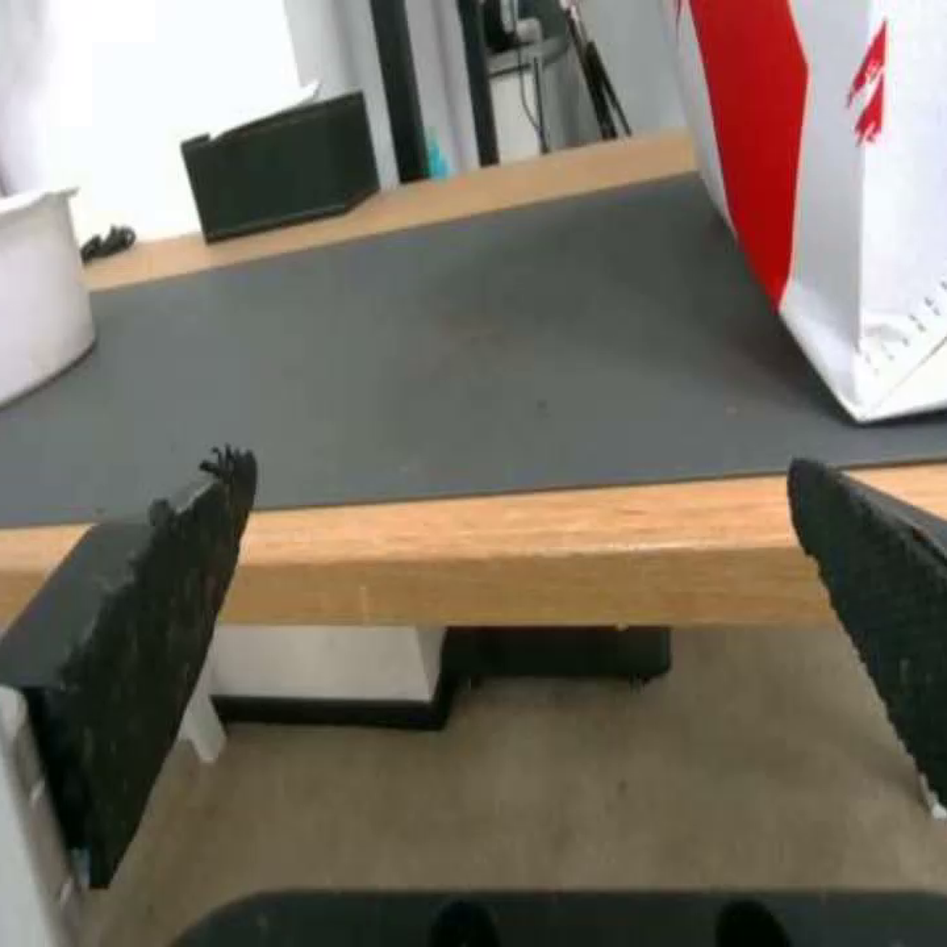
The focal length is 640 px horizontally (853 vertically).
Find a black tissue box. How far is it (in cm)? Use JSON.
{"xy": [297, 166], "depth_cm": 75.9}
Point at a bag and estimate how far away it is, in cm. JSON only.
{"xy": [902, 153], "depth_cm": 20.1}
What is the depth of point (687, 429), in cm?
26.1
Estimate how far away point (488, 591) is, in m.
0.244
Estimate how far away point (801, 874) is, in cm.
90.1
